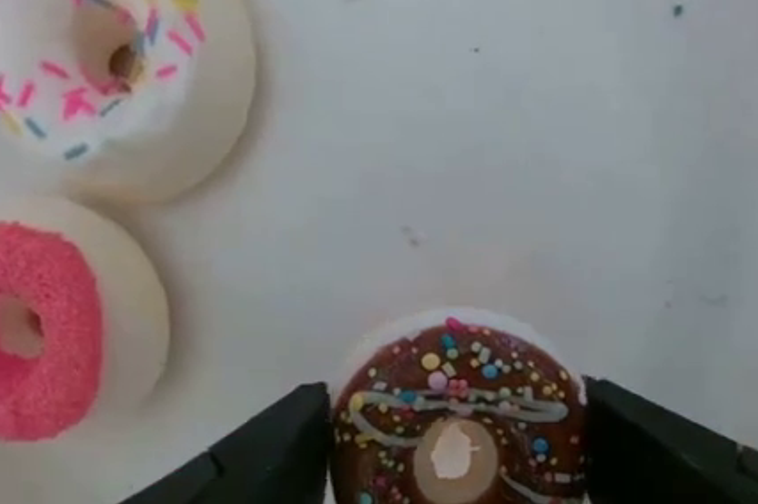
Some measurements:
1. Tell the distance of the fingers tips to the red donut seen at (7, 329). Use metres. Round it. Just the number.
0.09
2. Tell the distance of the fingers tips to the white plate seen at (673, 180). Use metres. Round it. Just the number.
0.06
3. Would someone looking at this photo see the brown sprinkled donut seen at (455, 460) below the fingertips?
yes
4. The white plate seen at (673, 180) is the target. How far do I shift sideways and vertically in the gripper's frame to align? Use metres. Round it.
right by 0.04, up by 0.04
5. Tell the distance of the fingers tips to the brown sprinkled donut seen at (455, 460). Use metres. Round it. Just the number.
0.02
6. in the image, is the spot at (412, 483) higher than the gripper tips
no
